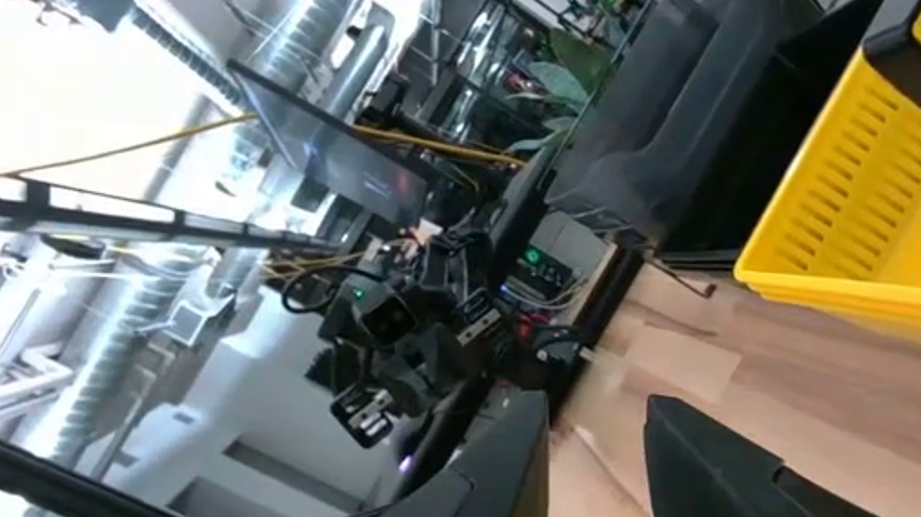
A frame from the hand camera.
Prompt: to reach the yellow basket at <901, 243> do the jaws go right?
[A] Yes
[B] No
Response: [A]

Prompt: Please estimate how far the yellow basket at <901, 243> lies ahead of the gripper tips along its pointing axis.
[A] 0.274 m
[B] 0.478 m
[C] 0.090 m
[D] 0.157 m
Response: [D]

